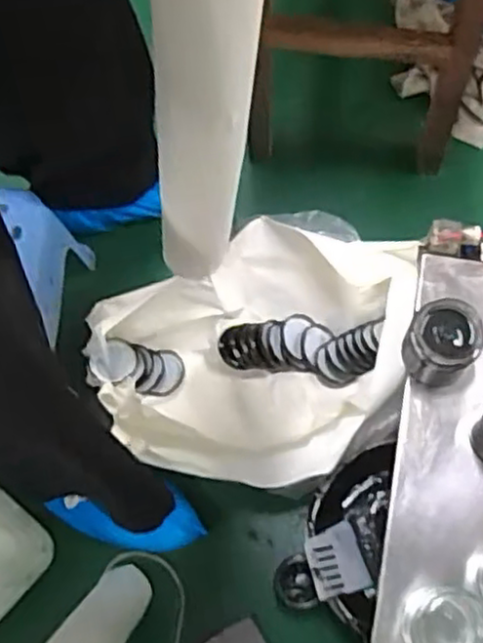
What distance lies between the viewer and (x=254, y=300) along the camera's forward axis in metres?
0.979

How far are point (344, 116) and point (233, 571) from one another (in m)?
0.692

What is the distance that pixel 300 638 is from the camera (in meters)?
0.861

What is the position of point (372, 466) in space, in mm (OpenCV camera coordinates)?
(176, 196, 911)

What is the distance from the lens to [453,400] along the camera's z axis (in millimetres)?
635

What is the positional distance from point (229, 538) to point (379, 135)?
2.131ft

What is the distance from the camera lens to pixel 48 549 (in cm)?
89.6

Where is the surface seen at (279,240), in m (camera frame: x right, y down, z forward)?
(0.052, -0.106, 0.938)

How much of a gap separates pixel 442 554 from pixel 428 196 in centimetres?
64.3

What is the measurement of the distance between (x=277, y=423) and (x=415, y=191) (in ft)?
1.438

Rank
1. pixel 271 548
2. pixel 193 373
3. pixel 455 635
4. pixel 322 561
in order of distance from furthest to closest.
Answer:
pixel 193 373
pixel 271 548
pixel 322 561
pixel 455 635

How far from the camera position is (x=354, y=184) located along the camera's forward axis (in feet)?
3.507

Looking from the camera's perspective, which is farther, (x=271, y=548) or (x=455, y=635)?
(x=271, y=548)

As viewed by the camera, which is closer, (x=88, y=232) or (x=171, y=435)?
(x=171, y=435)

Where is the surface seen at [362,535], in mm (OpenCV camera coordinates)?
(159, 281, 879)

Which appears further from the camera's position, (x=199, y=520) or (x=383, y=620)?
(x=199, y=520)

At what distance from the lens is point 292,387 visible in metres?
0.950

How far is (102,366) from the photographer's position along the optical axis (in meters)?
0.959

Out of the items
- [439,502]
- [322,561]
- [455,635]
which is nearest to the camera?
[455,635]

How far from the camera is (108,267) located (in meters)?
1.063

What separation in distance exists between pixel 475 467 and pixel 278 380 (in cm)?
38.3

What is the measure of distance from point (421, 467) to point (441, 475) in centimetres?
2.6

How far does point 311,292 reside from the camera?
3.176 ft
